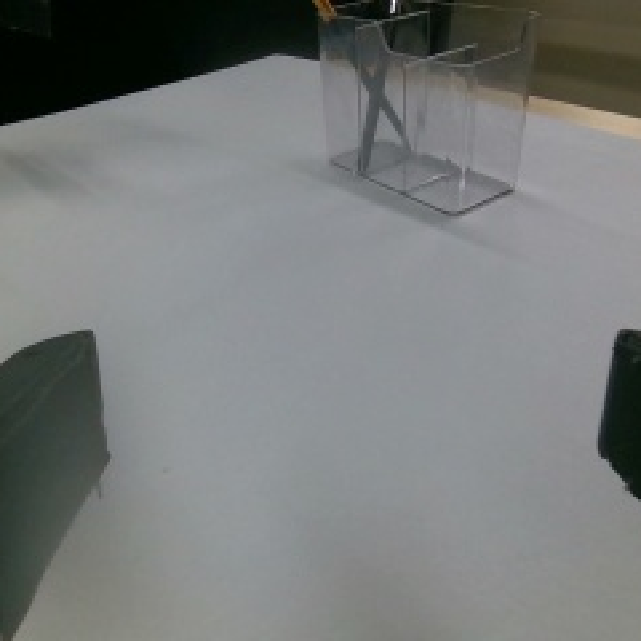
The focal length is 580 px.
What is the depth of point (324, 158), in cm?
42.7
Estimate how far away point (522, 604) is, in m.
0.157
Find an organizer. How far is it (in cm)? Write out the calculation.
Position in the image: (412, 36)
Endpoints: (324, 100), (524, 112)
Size in pixels = √((524 − 324)² + (112 − 100)²) = 200 px
Real size ≈ 12.9 cm
Depth = focal length × real size ÷ size in pixels = 580 × 12.9 ÷ 200 = 37.4 cm
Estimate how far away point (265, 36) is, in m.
1.265
